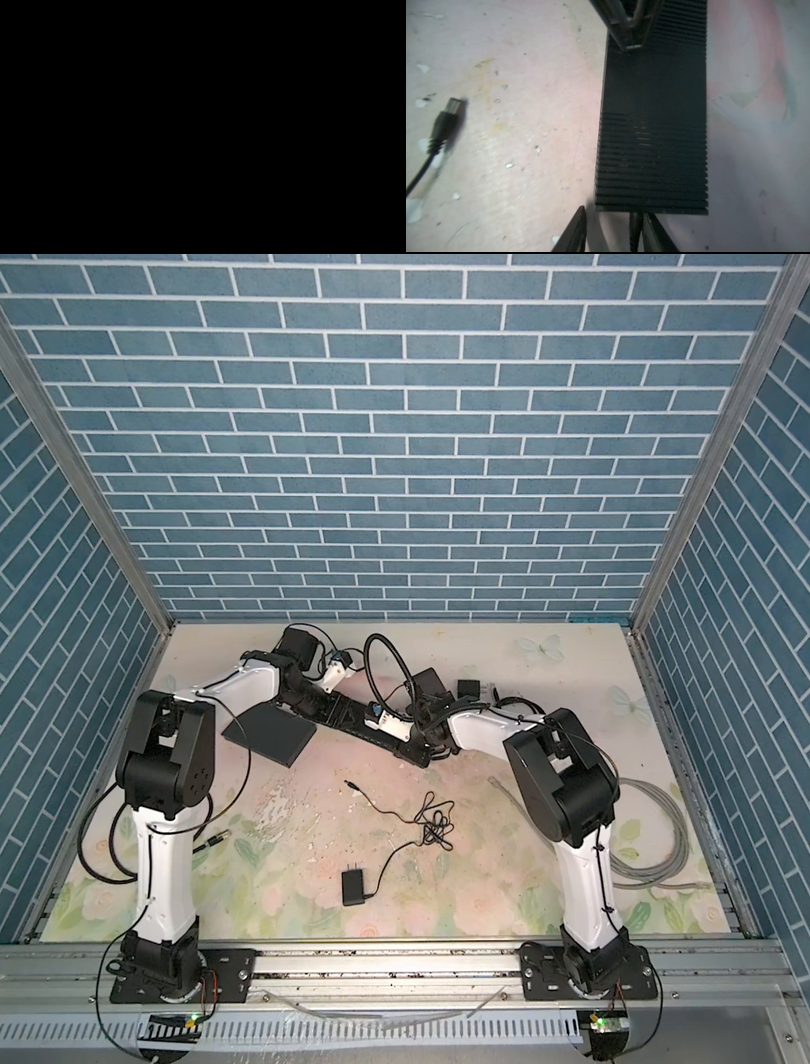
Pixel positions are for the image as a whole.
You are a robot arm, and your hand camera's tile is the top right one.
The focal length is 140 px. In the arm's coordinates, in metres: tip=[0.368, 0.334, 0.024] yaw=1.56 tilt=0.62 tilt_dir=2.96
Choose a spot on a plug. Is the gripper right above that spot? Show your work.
Plug: pixel (634, 221)
Going straight down, the gripper lands at: (608, 208)
Offset right in the image ≈ 0.013 m
Offset up in the image ≈ -0.002 m
Image right, in the arm's axes = (cos(yaw), sin(yaw)) = (cos(1.56), sin(1.56)) = (0.011, 1.000)
Image up, in the arm's axes = (-sin(yaw), cos(yaw)) = (-1.000, 0.011)
Move = offset right × image right + offset up × image up = 0.013 × (0.011, 1.000) + (-0.002) × (-1.000, 0.011) = (0.002, 0.013) m
Target = tip + move = (0.368, 0.334) + (0.002, 0.013) = (0.370, 0.347) m
Distance to move = √(0.002² + 0.013²) = 0.013 m
Lined up (within 0.02 m)? 0.013 < 0.02, so yes
